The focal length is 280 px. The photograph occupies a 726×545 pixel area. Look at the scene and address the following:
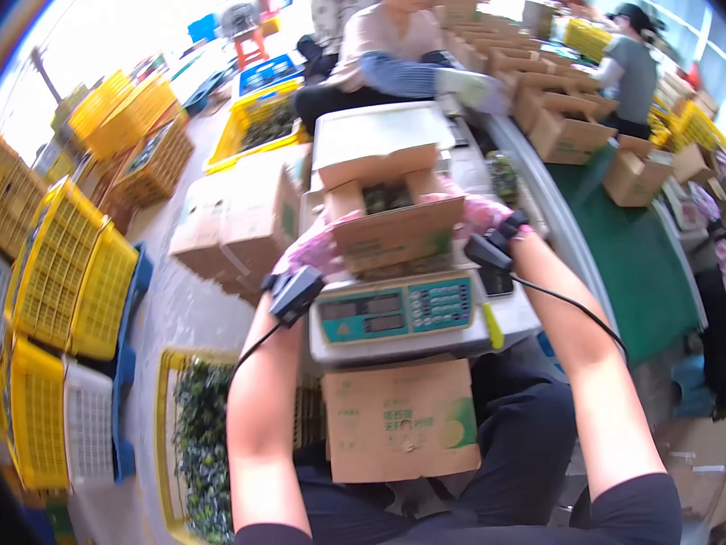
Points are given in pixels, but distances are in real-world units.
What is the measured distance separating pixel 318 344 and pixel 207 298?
722mm

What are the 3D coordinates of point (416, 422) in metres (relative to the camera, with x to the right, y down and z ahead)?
(0.095, 0.279, 0.460)

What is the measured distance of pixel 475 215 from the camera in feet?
1.186

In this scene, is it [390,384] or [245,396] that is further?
[390,384]

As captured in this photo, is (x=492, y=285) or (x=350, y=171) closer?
(x=350, y=171)

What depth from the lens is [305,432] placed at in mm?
625

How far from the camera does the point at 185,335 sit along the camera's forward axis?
3.362 feet

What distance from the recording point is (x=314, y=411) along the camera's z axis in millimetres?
710

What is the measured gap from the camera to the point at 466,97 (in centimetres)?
60.6

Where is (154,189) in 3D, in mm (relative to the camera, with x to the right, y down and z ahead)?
(-1326, -530, 1345)

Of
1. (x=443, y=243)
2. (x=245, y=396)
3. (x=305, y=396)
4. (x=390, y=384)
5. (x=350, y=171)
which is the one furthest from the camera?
(x=305, y=396)

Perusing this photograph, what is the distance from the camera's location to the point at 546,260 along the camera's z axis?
291 millimetres

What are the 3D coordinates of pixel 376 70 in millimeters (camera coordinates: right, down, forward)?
(25, -567, 634)

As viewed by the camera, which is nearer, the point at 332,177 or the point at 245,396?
the point at 245,396

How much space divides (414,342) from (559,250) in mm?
409

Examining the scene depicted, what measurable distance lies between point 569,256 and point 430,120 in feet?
1.667

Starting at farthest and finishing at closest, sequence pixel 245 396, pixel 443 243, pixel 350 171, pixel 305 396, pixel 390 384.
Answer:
pixel 305 396 → pixel 390 384 → pixel 443 243 → pixel 350 171 → pixel 245 396

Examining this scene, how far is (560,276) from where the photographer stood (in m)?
0.275

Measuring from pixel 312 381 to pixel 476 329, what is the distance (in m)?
0.452

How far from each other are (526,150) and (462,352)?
0.588 metres

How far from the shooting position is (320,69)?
148.8cm

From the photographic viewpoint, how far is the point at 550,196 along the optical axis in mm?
567

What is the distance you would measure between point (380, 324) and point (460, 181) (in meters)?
0.460
